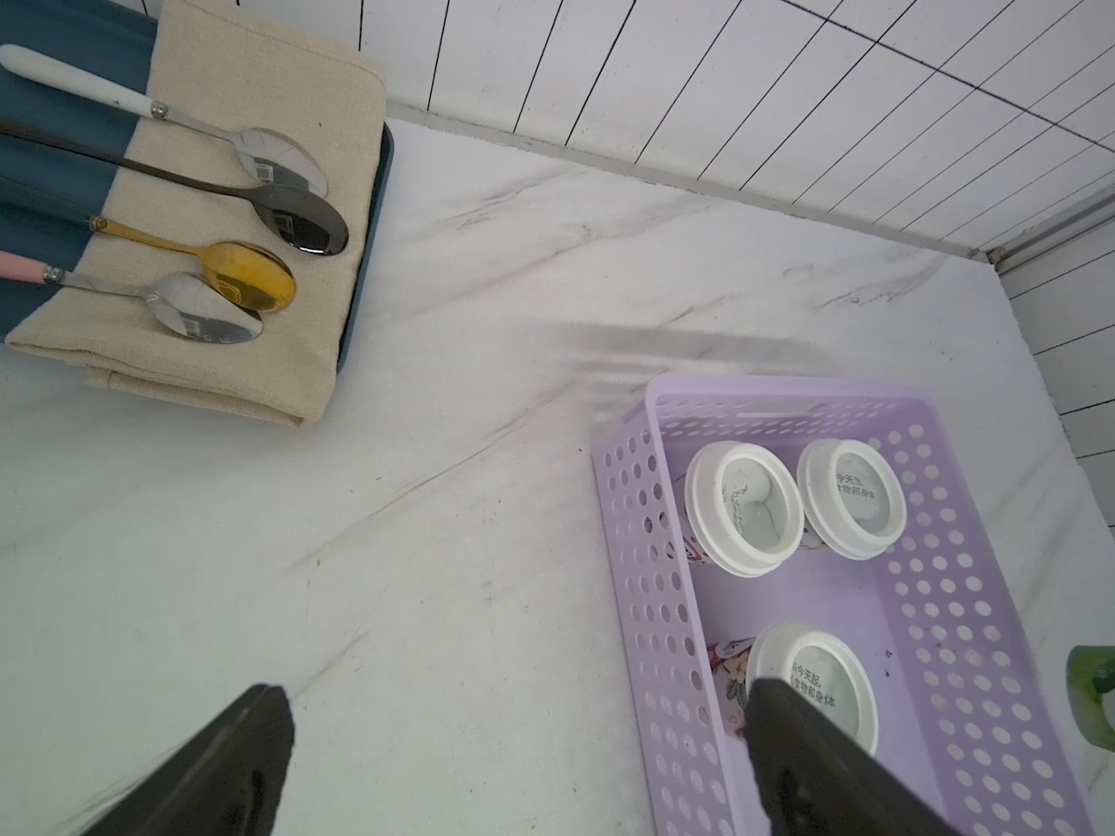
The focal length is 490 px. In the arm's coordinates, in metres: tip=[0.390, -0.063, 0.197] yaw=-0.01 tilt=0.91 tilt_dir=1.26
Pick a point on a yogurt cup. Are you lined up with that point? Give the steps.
Yogurt cup: at (794, 652)
Going straight down, the gripper lands at: (376, 658)
Offset right in the picture ≈ 0.194 m
Offset up in the picture ≈ 0.003 m
Picture right, in the arm's axes = (cos(yaw), sin(yaw)) = (cos(-0.01), sin(-0.01)) = (1.000, -0.010)
Picture up, in the arm's axes = (-sin(yaw), cos(yaw)) = (0.010, 1.000)
Move = offset right * picture right + offset up * picture up = 0.194 * (1.000, -0.010) + 0.003 * (0.010, 1.000) = (0.194, 0.001) m
Goal = tip + move = (0.390, -0.063) + (0.194, 0.001) = (0.584, -0.062) m
Length of the move = sqrt(0.194^2 + 0.001^2) = 0.194 m
Lined up (within 0.02 m)? 0.194 >= 0.02, so no
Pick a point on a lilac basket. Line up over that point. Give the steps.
Lilac basket: at (920, 608)
Going straight down, the gripper lands at: (376, 658)
Offset right in the picture ≈ 0.388 m
Offset up in the picture ≈ 0.027 m
Picture right, in the arm's axes = (cos(yaw), sin(yaw)) = (cos(-0.01), sin(-0.01)) = (1.000, -0.010)
Picture up, in the arm's axes = (-sin(yaw), cos(yaw)) = (0.010, 1.000)
Move = offset right * picture right + offset up * picture up = 0.388 * (1.000, -0.010) + 0.027 * (0.010, 1.000) = (0.388, 0.023) m
Goal = tip + move = (0.390, -0.063) + (0.388, 0.023) = (0.778, -0.040) m
Length of the move = sqrt(0.388^2 + 0.023^2) = 0.389 m
Already lined up (within 0.02 m)? 0.389 >= 0.02, so no
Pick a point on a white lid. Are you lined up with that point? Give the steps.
White lid: at (848, 481)
Going straight down, the gripper lands at: (376, 658)
Offset right in the picture ≈ 0.278 m
Offset up in the picture ≈ 0.096 m
Picture right, in the arm's axes = (cos(yaw), sin(yaw)) = (cos(-0.01), sin(-0.01)) = (1.000, -0.010)
Picture up, in the arm's axes = (-sin(yaw), cos(yaw)) = (0.010, 1.000)
Move = offset right * picture right + offset up * picture up = 0.278 * (1.000, -0.010) + 0.096 * (0.010, 1.000) = (0.279, 0.093) m
Goal = tip + move = (0.390, -0.063) + (0.279, 0.093) = (0.669, 0.030) m
Length of the move = sqrt(0.279^2 + 0.093^2) = 0.294 m
Lined up (within 0.02 m)? 0.294 >= 0.02, so no
